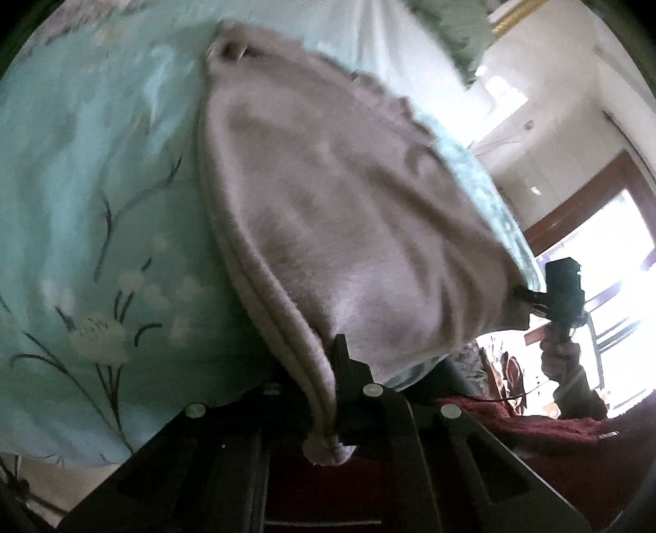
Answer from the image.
Given the spot at (x=169, y=118) and the spot at (x=535, y=195), the farther one from the lens is the spot at (x=535, y=195).
Given the spot at (x=538, y=217) and the spot at (x=176, y=319), the farther one from the lens is the spot at (x=538, y=217).
Given the spot at (x=316, y=219) and the spot at (x=258, y=289), the farther one from the lens is the spot at (x=316, y=219).
Relative to the camera, the spot at (x=226, y=246) sits at a depth of 117 millimeters.
The distance from the spot at (x=258, y=289) to the spot at (x=535, y=195) is 2392 millimeters.
The spot at (x=316, y=219) and the spot at (x=169, y=118) sit about 142 millimeters from each other.
